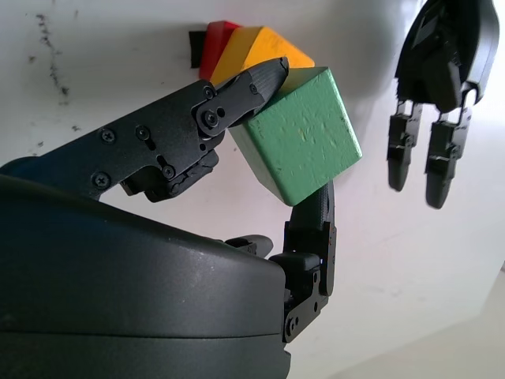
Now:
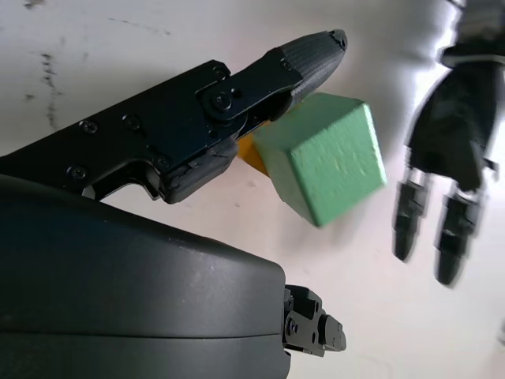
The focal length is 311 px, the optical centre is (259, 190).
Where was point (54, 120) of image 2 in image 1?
[58, 79]
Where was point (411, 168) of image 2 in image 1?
[401, 99]
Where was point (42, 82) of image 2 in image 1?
[41, 43]
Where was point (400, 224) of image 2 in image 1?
[392, 156]
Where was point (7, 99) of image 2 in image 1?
[13, 63]
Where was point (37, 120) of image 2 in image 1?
[43, 81]
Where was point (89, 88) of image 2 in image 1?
[85, 45]
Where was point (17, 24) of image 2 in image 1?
out of view
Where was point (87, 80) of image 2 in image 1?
[82, 37]
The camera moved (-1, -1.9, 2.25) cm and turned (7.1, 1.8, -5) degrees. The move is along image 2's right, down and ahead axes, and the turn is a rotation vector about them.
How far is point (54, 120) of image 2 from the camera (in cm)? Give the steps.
Match in image 1: (58, 79)
Lens distortion: small
Corrected for the turn = (58, 79) rotated by (-7.1, -1.8, 5) degrees = (61, 102)
Shift in y = 102 - 120 = -18 px
Pixels from centre = 102 - 190 = -88 px
Depth = (focal length * move down - pixels from centre * move ahead) / shift = (311 * (-1.9) - (-88) * 2.25) / (-18) = (-590.9 - (-198)) / (-18) = -392.9 / (-18) = 21.8 cm
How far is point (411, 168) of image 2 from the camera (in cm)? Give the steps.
Match in image 1: (401, 99)
Lens distortion: small
Corrected for the turn = (401, 99) rotated by (-7.1, -1.8, 5) degrees = (391, 152)
Shift in x = 391 - 411 = -20 px
Pixels from centre = 391 - 259 = 132 px
Depth = (focal length * move right - pixels from centre * move ahead) / shift = (311 * (-1) - 132 * 2.25) / (-20) = (-311 - 297) / (-20) = -608 / (-20) = 30.4 cm
